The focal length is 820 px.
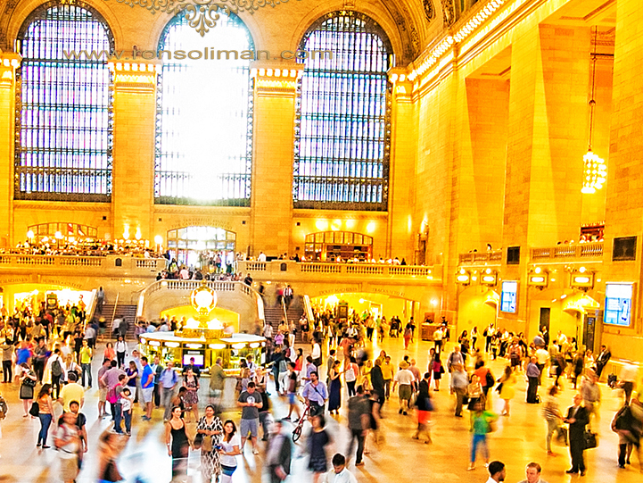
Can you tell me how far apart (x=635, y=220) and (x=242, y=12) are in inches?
1196

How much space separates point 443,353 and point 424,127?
20.1m

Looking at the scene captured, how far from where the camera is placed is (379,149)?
48960 mm

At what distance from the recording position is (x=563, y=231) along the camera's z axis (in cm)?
3027

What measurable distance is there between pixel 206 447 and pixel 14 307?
1206 inches

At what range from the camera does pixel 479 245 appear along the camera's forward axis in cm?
3720

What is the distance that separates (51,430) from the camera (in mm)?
11357

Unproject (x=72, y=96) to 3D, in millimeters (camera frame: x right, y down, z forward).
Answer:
(-14164, -8061, 46312)

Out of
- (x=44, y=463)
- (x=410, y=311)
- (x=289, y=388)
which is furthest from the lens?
(x=410, y=311)

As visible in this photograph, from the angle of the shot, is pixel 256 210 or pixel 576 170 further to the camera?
pixel 256 210

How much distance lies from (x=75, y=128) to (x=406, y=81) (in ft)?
60.8

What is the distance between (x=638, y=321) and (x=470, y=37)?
18.6m

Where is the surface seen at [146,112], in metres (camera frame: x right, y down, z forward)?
(-9.88, -7.08, 46.07)

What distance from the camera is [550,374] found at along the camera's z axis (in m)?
22.3

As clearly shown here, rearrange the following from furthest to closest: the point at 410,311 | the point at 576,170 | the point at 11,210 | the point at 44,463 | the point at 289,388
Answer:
the point at 11,210 → the point at 410,311 → the point at 576,170 → the point at 289,388 → the point at 44,463

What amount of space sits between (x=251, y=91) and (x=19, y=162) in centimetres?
1381

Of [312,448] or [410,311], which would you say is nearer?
[312,448]

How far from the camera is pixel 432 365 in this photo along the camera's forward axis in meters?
18.6

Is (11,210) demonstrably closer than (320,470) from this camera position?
No

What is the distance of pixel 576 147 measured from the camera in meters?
30.2

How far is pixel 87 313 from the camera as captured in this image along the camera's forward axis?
34019 millimetres

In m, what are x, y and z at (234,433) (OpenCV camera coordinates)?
(-1.00, 2.16, 9.02)

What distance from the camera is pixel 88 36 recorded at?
46.4 m
